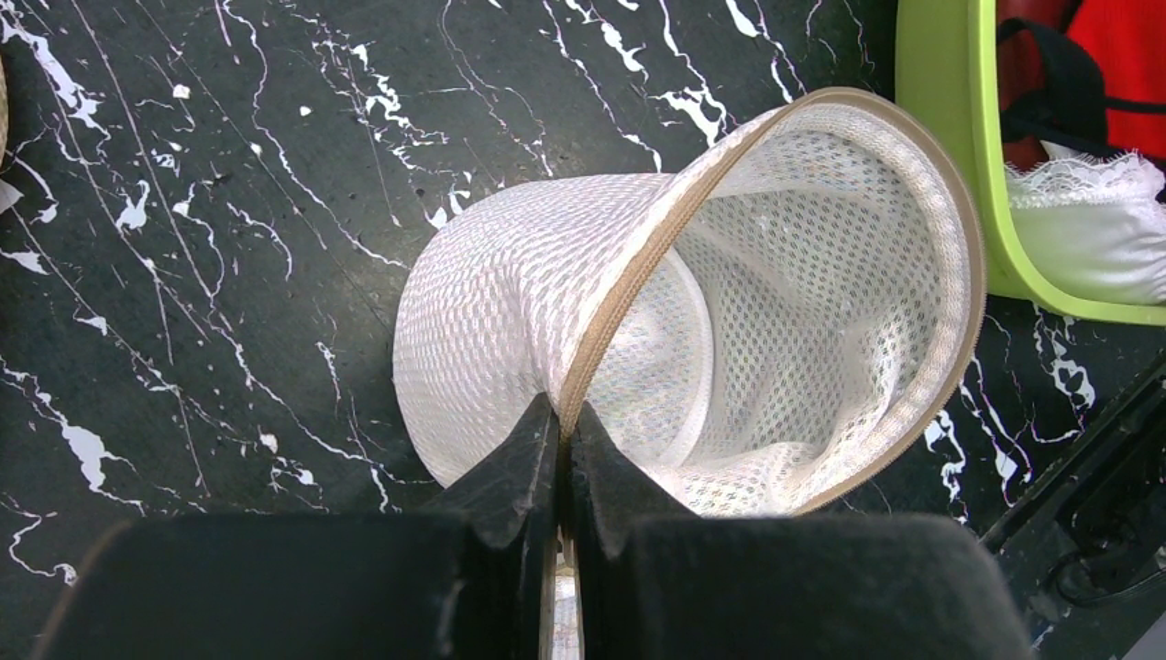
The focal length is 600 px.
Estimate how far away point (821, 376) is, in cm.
21.1
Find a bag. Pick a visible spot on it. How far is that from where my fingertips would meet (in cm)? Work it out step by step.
Where the fingertips would meet: pixel (564, 410), depth: about 14.9 cm
Bag: pixel (811, 274), depth: about 20.9 cm
Forward = object depth - fingertip depth = 20.9 - 14.9 = 6.0 cm
Right of the fingertips: about 8.6 cm
Down from the fingertips: about -4.0 cm
Total distance = sqrt(forward^2 + right^2 + down^2) = sqrt(6.0^2 + 8.6^2 + (-4.0)^2) = 11.2 cm
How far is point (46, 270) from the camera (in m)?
0.235
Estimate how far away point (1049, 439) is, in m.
0.375
